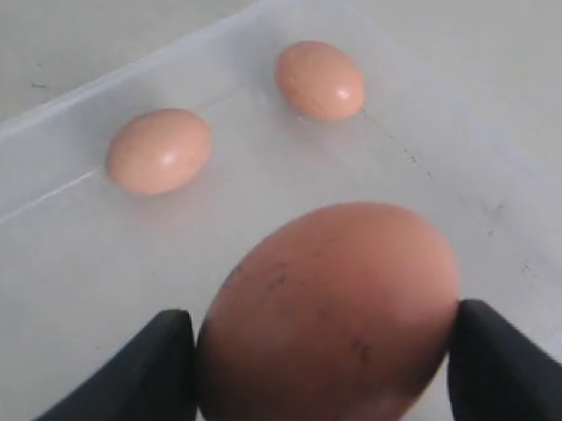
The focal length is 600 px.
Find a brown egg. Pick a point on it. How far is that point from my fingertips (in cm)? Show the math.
Where the fingertips would meet: pixel (320, 351), depth ≈ 12.0 cm
Brown egg: pixel (159, 151), depth ≈ 30.5 cm
Ahead = object depth - fingertip depth = 30.5 - 12.0 = 18.5 cm
Right of the fingertips ≈ -7.9 cm
Down from the fingertips ≈ -4.9 cm
Straight-line distance = sqrt(ahead^2 + right^2 + down^2) = sqrt(18.5^2 + (-7.9)^2 + (-4.9)^2) = 20.7 cm
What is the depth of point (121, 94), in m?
0.368
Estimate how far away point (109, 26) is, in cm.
39.9
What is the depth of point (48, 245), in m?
0.319
